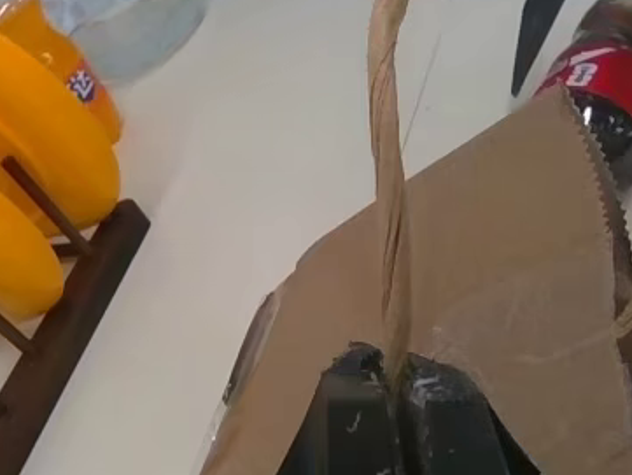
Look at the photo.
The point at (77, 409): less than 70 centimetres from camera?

yes

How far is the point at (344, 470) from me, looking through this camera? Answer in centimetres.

6.6 centimetres

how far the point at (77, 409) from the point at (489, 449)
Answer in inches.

13.1 inches

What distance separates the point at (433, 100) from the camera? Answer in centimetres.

41.9 centimetres

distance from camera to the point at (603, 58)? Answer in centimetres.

29.2 centimetres

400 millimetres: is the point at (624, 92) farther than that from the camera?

no

